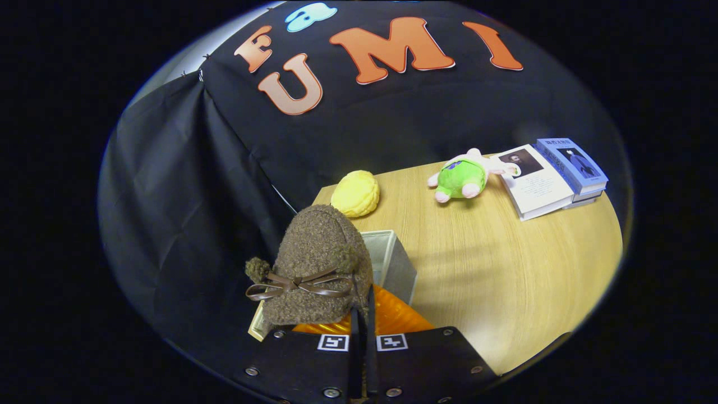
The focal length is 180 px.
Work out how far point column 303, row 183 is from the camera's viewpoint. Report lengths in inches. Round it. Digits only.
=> 36
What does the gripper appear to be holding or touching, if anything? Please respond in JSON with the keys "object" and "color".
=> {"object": "fuzzy item with a ribbon bow", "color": "brown"}
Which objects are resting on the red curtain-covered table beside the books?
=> The table is bare light wood, not covered in red.
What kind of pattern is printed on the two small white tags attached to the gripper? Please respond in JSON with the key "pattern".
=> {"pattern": "black-and-white square marker"}
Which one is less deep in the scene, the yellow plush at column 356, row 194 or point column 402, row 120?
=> yellow plush at column 356, row 194
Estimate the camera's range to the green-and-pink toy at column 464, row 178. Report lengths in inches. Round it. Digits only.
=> 14
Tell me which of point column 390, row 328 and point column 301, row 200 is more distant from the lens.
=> point column 301, row 200
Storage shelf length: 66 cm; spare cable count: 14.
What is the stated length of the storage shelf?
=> 66 cm
